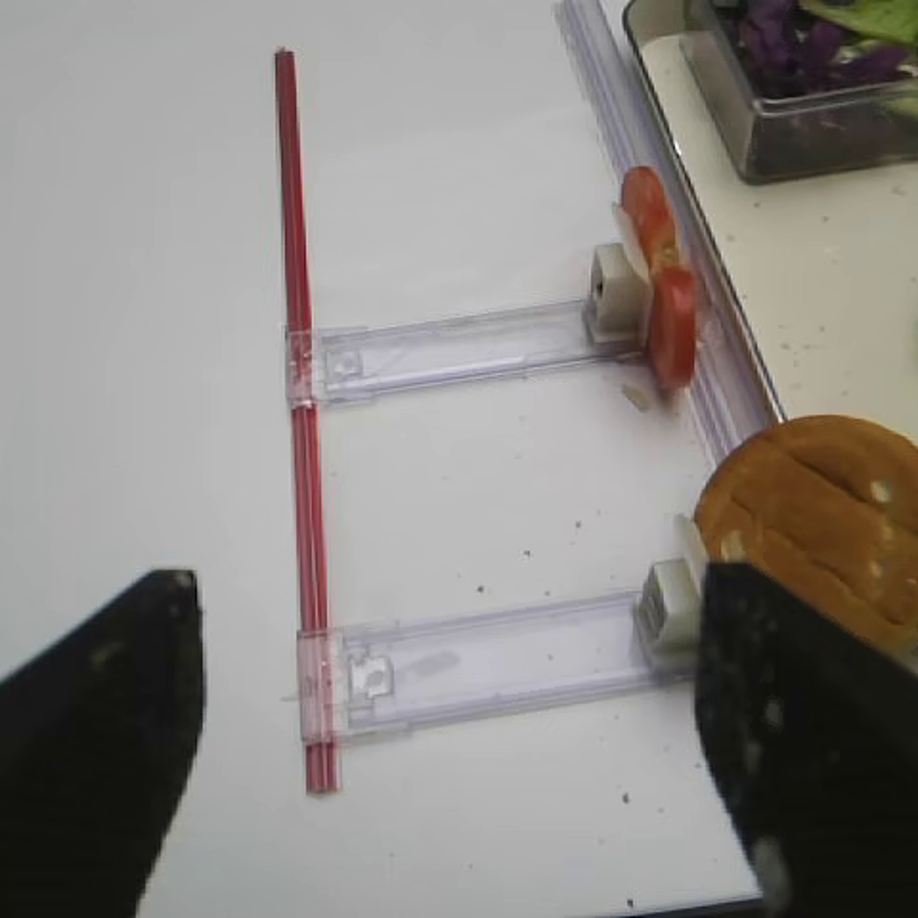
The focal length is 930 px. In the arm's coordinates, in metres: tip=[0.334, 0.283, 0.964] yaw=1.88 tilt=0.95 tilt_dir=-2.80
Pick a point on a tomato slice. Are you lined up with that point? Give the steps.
Tomato slice: pixel (674, 316)
Where the gripper would land, going straight down: (465, 866)
Error right in the image ~ 0.080 m
Error up in the image ~ 0.175 m
Image right, in the arm's axes = (cos(yaw), sin(yaw)) = (cos(1.88), sin(1.88)) = (-0.304, 0.953)
Image up, in the arm's axes = (-sin(yaw), cos(yaw)) = (-0.953, -0.304)
Move = error right * image right + error up * image up = 0.080 * (-0.304, 0.953) + 0.175 * (-0.953, -0.304) = (-0.191, 0.023) m
New position = tip + move = (0.334, 0.283) + (-0.191, 0.023) = (0.143, 0.306) m
Distance to move = sqrt((-0.191)**2 + 0.023**2) = 0.192 m
Lined up (within 0.02 m)? 0.192 >= 0.02, so no
